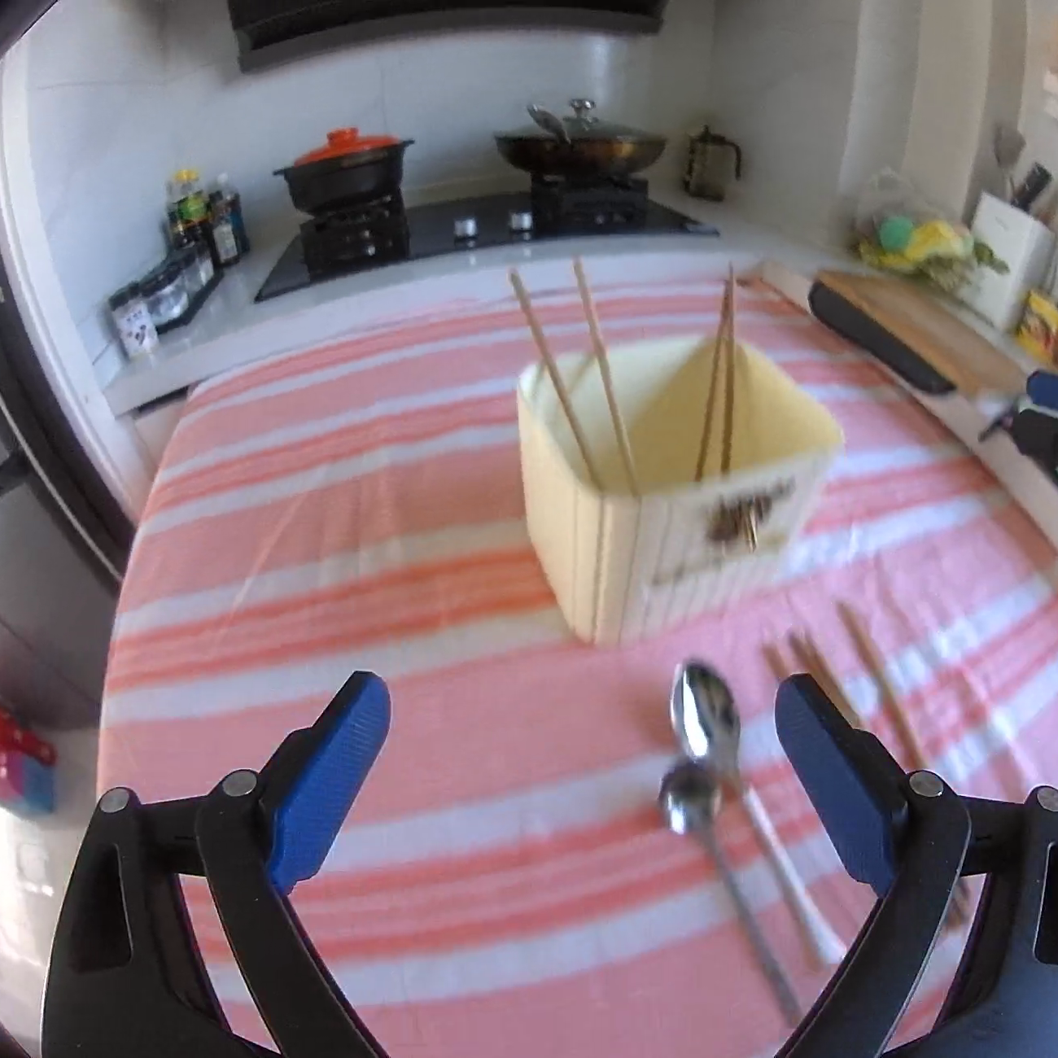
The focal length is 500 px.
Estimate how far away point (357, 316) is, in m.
0.555
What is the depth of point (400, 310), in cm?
57.3
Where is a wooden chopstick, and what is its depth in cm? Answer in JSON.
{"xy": [585, 453], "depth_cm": 29.7}
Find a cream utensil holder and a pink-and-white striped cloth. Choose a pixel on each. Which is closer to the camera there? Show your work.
Cream utensil holder: at (631, 567), depth ≈ 24.4 cm
Pink-and-white striped cloth: at (504, 898), depth ≈ 20.4 cm
Depths: 20.4 < 24.4
Closer: pink-and-white striped cloth
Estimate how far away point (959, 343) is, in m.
0.487
